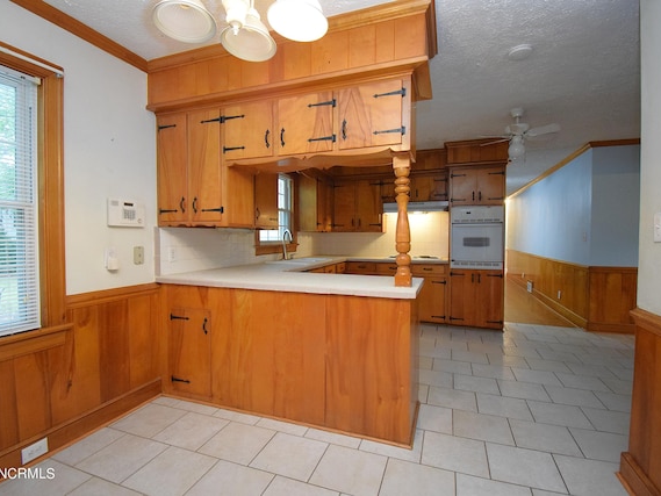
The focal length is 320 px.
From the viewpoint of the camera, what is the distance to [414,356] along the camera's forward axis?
2063mm

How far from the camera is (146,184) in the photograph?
2.44 meters

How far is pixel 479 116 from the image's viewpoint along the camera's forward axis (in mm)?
3505

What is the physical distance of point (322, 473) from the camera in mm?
1692

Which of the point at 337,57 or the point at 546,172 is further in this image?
the point at 546,172

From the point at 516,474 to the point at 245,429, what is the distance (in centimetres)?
159

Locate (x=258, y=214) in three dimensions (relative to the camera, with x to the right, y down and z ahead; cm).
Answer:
(-66, -31, 290)

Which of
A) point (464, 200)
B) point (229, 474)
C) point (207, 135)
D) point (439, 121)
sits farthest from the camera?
point (464, 200)

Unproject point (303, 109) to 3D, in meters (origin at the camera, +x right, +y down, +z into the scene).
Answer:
(-0.18, -0.92, 2.12)

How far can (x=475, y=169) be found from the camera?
14.5 feet

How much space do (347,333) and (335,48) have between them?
1.77m

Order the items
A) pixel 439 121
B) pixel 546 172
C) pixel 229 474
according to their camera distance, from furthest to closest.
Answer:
pixel 546 172 > pixel 439 121 > pixel 229 474

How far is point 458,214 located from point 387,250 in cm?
132

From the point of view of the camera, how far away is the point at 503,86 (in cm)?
282

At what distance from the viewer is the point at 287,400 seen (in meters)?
2.15

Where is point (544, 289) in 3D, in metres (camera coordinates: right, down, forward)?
(4.16, 0.82, 6.30)

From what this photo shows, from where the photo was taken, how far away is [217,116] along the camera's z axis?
2.35 meters

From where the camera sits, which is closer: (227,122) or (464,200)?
(227,122)

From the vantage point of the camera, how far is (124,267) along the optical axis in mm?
2262

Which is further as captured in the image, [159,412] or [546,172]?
[546,172]

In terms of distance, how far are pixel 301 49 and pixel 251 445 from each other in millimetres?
2493

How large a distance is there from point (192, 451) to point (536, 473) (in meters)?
1.91

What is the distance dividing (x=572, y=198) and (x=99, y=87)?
6180 millimetres
